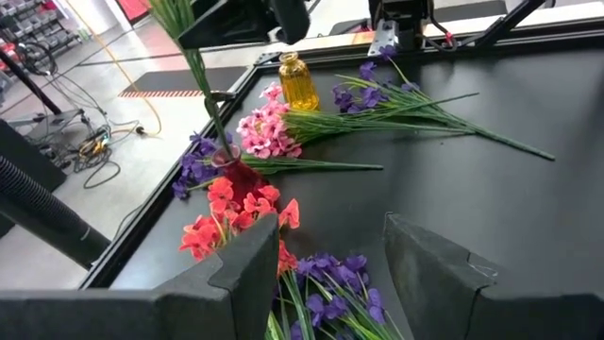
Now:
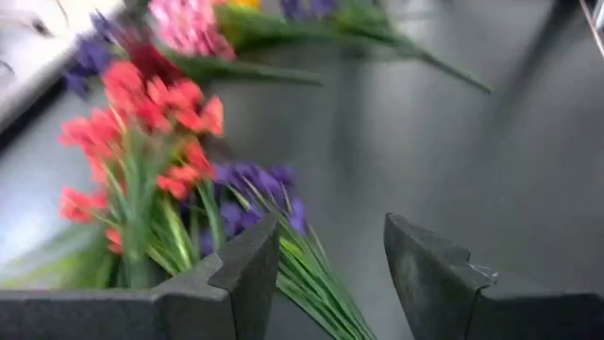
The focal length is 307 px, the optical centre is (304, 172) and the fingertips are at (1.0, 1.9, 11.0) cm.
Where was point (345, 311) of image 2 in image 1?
out of view
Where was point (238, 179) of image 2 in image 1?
[317, 271]
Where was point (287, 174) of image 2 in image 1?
[360, 263]
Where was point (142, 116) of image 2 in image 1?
[235, 219]
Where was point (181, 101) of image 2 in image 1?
[264, 202]
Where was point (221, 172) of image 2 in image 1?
[302, 264]
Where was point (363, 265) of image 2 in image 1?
out of view
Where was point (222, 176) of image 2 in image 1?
[303, 268]
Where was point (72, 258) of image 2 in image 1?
out of view
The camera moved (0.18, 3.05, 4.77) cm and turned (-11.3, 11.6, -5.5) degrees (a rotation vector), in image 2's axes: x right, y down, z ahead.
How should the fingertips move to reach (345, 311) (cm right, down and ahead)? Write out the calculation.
Same point in image 1: out of view, so can't triangulate
Depth by eye ~ 24.9 cm
Right of the camera = (x - centre x) * depth / focal length = (345 - 304) * 24.9 / 307 = 3.3 cm
Down from the camera = (y - centre y) * depth / focal length = (311 - 172) * 24.9 / 307 = 11.3 cm
From the fingertips = (right, down, depth) - fingertips = (3.3, 11.3, 24.9) - (1.0, 1.9, 11.0) = (2.3, 9.4, 13.9) cm
If I closed now, would that point be between the fingertips? no
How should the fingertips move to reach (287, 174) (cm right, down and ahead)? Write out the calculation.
Same point in image 1: (360, 263)
Lens distortion: small
Corrected for the turn = (360, 263) rotated by (11.3, -11.6, 5.5) degrees = (291, 201)
Disparity in y = 201 - 174 = 27 px
Pixels from centre = 201 - 172 = 29 px
Depth = (focal length * move down - pixels from centre * move ahead) / disparity = (307 * 3.05 - 29 * 4.77) / 27 = (936.35 - 138.33) / 27 = 798.02 / 27 = 29.6 cm
Right of the camera = (x - centre x) * depth / focal length = (287 - 304) * 29.6 / 307 = -1.6 cm
Down from the camera = (y - centre y) * depth / focal length = (174 - 172) * 29.6 / 307 = 0.2 cm
From the fingertips = (right, down, depth) - fingertips = (-1.6, 0.2, 29.6) - (1.0, 1.9, 11.0) = (-2.6, -1.7, 18.6) cm
If I closed now, would that point be between the fingertips? no
